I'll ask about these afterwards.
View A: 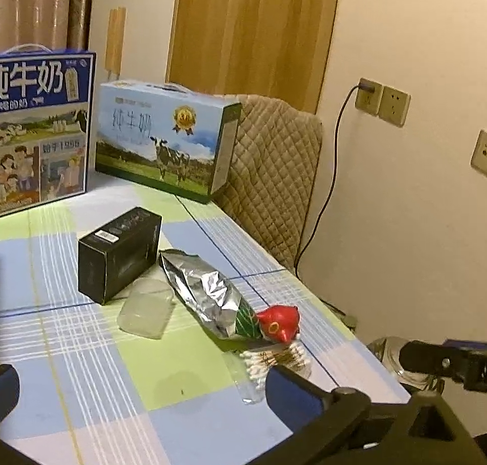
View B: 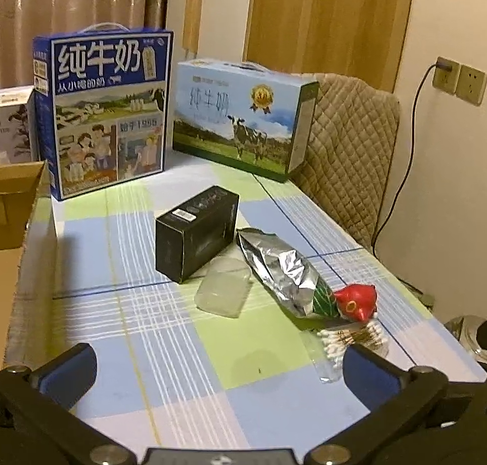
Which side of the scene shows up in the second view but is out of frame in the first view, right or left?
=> left
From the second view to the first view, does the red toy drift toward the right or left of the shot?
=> left
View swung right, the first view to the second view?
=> no
